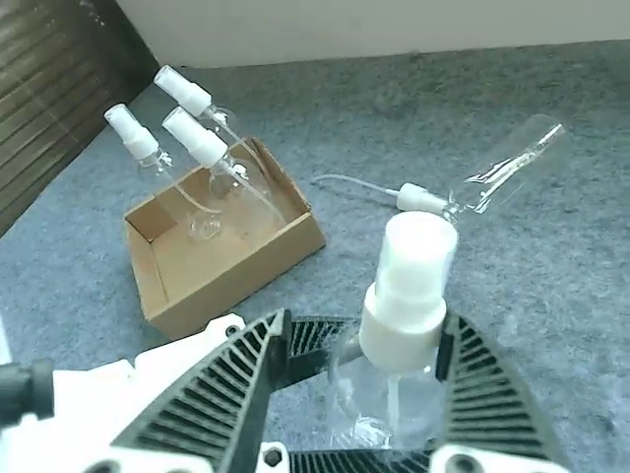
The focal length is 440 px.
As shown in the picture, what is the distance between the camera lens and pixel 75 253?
19.79 inches

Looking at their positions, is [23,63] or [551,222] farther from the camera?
[23,63]

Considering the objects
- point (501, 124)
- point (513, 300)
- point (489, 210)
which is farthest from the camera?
point (501, 124)

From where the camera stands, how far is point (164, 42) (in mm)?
680

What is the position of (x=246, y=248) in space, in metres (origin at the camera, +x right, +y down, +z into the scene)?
(-0.073, 0.011, 0.407)

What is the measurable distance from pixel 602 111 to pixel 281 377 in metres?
0.36

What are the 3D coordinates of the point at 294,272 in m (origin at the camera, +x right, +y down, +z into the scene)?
(-0.026, 0.030, 0.372)

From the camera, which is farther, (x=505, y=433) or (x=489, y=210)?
(x=489, y=210)

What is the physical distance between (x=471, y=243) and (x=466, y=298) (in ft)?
0.15

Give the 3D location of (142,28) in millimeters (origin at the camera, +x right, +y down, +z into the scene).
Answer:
(-278, -315, 673)

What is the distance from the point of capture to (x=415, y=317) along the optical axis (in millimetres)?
111

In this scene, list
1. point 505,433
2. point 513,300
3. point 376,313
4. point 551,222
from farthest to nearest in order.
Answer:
point 551,222 → point 513,300 → point 376,313 → point 505,433

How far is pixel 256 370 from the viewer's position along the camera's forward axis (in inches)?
4.07

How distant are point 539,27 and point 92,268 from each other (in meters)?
0.51

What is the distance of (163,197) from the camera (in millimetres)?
403

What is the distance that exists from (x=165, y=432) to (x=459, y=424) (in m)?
0.06

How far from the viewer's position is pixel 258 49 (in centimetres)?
60.7

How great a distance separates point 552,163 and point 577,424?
0.644 ft

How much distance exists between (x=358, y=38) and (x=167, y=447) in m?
0.52

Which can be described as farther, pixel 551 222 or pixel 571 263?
pixel 551 222

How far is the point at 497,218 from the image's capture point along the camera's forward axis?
13.13 inches

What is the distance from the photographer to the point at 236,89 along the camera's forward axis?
604 millimetres

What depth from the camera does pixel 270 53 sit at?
1.976 feet
